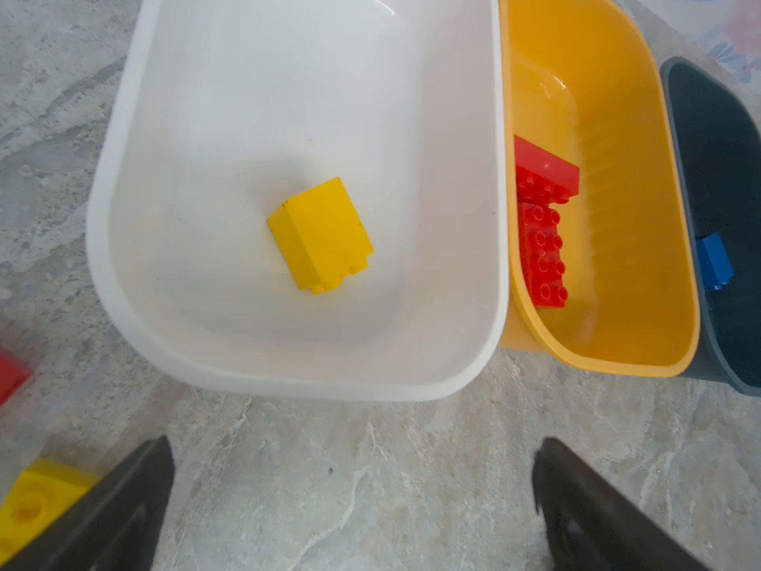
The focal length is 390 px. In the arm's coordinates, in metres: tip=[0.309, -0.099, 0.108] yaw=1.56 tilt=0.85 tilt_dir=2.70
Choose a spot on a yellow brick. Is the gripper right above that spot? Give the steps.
Yellow brick: pixel (323, 234)
Going straight down, the gripper lands at: (259, 414)
Gap right in the image ~ 0.016 m
Gap up in the image ~ 0.073 m
Image right, in the arm's axes = (cos(yaw), sin(yaw)) = (cos(1.56), sin(1.56)) = (0.011, 1.000)
Image up, in the arm's axes = (-sin(yaw), cos(yaw)) = (-1.000, 0.011)
Move = gap right * image right + gap up * image up = 0.016 * (0.011, 1.000) + 0.073 * (-1.000, 0.011) = (-0.073, 0.017) m
Target = tip + move = (0.309, -0.099) + (-0.073, 0.017) = (0.236, -0.082) m
Distance to move = sqrt((-0.073)**2 + 0.017**2) = 0.075 m
Lined up (within 0.02 m)? 0.075 >= 0.02, so no
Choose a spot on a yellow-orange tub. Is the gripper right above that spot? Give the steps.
Yellow-orange tub: pixel (633, 136)
Going straight down, the gripper lands at: (259, 414)
Gap right in the image ~ 0.263 m
Gap up in the image ~ 0.173 m
Image right, in the arm's axes = (cos(yaw), sin(yaw)) = (cos(1.56), sin(1.56)) = (0.011, 1.000)
Image up, in the arm's axes = (-sin(yaw), cos(yaw)) = (-1.000, 0.011)
Move = gap right * image right + gap up * image up = 0.263 * (0.011, 1.000) + 0.173 * (-1.000, 0.011) = (-0.170, 0.265) m
Target = tip + move = (0.309, -0.099) + (-0.170, 0.265) = (0.139, 0.166) m
Distance to move = sqrt((-0.170)**2 + 0.265**2) = 0.315 m
Lined up (within 0.02 m)? 0.315 >= 0.02, so no
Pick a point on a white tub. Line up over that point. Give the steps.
White tub: pixel (316, 6)
Going straight down, the gripper lands at: (259, 414)
Gap right in the image ~ 0.020 m
Gap up in the image ~ 0.218 m
Image right, in the arm's axes = (cos(yaw), sin(yaw)) = (cos(1.56), sin(1.56)) = (0.011, 1.000)
Image up, in the arm's axes = (-sin(yaw), cos(yaw)) = (-1.000, 0.011)
Move = gap right * image right + gap up * image up = 0.020 * (0.011, 1.000) + 0.218 * (-1.000, 0.011) = (-0.218, 0.022) m
Target = tip + move = (0.309, -0.099) + (-0.218, 0.022) = (0.091, -0.077) m
Distance to move = sqrt((-0.218)**2 + 0.022**2) = 0.219 m
Lined up before moving (within 0.02 m)? 0.219 >= 0.02, so no
